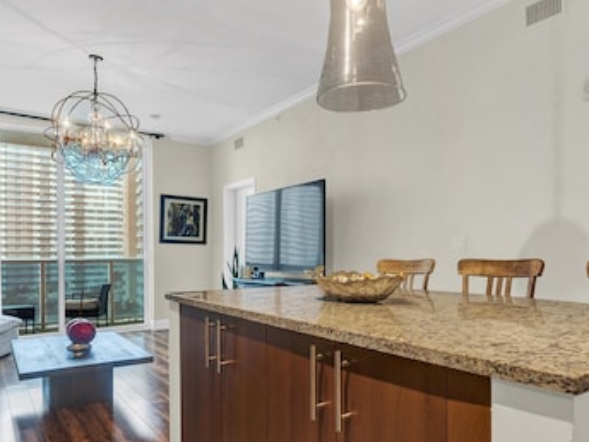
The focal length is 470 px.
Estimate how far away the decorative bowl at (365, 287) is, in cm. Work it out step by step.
Opposite edges: (316, 281), (401, 285)
Actual size: about 29.9 cm
Size in pixels = sqrt((401 - 316)^2 + (285 - 281)^2) = 85 px
Depth = focal length * actual size / size in pixels = 470 * 29.9 / 85 = 165.3 cm
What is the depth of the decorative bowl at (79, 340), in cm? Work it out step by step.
Opposite edges: (81, 318), (81, 358)
Actual size: about 28.0 cm
Size in pixels = 358 - 318 = 40 px
Depth = focal length * actual size / size in pixels = 470 * 28.0 / 40 = 329.0 cm
